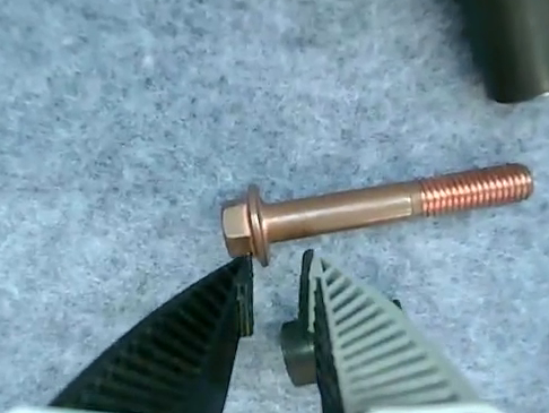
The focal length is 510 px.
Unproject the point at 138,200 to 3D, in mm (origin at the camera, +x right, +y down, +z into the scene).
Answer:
(-34, -1, 127)

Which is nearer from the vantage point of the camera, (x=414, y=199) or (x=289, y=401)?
(x=414, y=199)

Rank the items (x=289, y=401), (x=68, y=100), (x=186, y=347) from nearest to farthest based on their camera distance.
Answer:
(x=186, y=347) < (x=68, y=100) < (x=289, y=401)

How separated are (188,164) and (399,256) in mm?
59

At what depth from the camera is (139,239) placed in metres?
0.132

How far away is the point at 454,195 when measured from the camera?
0.116 meters

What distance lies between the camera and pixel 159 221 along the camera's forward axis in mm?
129

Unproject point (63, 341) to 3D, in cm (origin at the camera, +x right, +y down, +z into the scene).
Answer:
(-6.0, 3.8, 14.8)

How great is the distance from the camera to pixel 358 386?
8.4cm

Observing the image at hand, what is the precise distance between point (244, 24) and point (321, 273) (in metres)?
0.057

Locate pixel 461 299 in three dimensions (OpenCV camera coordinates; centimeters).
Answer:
(5.0, 2.5, 13.9)

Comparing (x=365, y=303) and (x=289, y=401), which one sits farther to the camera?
(x=289, y=401)

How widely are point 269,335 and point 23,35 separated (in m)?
0.097

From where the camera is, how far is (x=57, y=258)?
135 millimetres

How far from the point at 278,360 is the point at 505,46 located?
10.1cm

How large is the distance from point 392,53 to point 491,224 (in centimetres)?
5.1

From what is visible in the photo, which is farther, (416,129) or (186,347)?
(416,129)

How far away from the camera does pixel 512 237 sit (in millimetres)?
130

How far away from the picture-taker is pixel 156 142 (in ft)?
0.392

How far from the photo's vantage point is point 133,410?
0.263 ft

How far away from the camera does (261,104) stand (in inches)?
4.52

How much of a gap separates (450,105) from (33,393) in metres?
0.143

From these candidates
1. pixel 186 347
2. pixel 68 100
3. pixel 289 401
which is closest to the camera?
pixel 186 347
